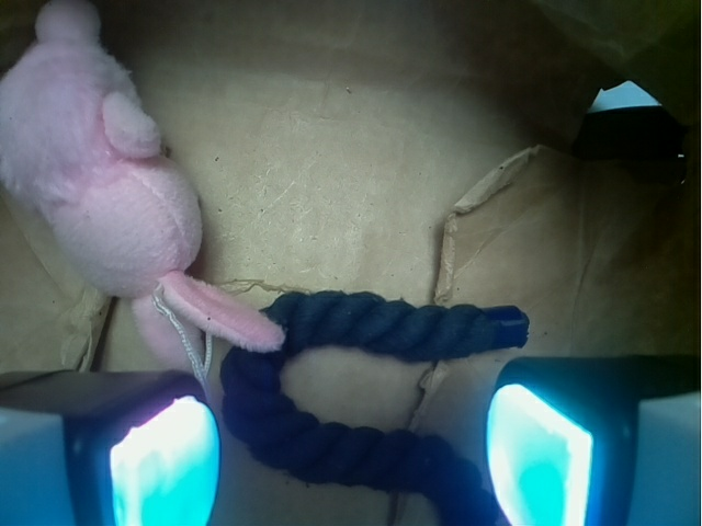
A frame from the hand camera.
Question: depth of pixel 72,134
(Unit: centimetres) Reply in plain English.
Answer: Seen from the camera, pixel 72,134 lies at a depth of 7.2 centimeters.

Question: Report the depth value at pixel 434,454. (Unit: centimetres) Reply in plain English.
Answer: From the viewpoint of this photo, pixel 434,454 is 10.1 centimeters away.

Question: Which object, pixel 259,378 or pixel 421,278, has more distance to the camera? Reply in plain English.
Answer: From the camera's viewpoint, the farther of pixel 259,378 and pixel 421,278 is pixel 421,278.

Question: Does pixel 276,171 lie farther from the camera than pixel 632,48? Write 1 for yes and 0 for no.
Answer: 1

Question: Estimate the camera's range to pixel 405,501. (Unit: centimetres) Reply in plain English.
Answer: The camera sees pixel 405,501 at a depth of 11.1 centimeters.

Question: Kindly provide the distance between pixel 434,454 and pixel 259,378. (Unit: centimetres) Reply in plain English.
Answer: A string stretched from pixel 434,454 to pixel 259,378 would measure 5.4 centimeters.

